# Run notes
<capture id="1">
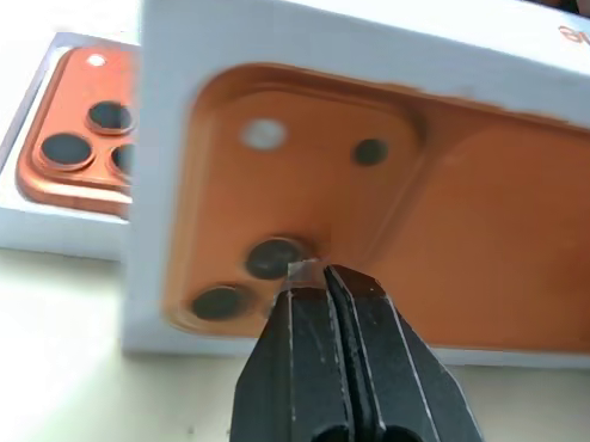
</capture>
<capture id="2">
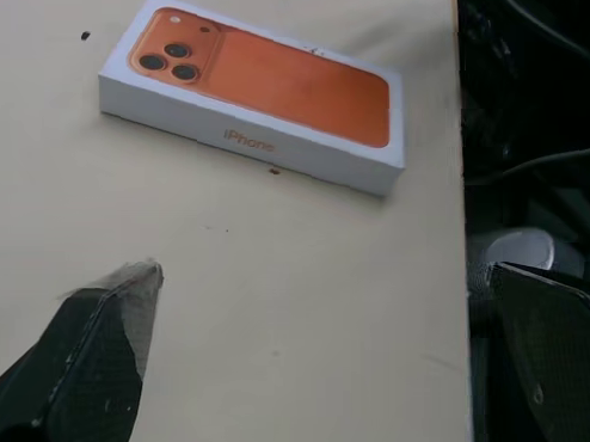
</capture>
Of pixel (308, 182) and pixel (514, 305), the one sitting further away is pixel (308, 182).
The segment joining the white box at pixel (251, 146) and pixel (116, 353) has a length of 21.1 cm.
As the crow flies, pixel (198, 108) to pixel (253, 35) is 8.7 cm.
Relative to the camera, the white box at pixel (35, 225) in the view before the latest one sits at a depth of 13.6 cm.
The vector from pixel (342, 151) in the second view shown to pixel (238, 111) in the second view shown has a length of 6.3 cm.
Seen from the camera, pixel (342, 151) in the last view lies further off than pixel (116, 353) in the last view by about 19.9 cm.
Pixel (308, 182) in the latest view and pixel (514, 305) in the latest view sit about 19.7 cm from each other.
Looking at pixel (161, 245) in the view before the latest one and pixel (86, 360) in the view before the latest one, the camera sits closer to pixel (161, 245) in the view before the latest one.
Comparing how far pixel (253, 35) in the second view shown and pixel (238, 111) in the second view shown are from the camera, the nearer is pixel (238, 111) in the second view shown.
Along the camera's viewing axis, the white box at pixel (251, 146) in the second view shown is 27.5 cm out.
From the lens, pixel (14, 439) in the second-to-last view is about 10.8 cm away.
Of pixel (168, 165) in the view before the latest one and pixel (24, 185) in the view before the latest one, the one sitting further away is pixel (24, 185) in the view before the latest one.
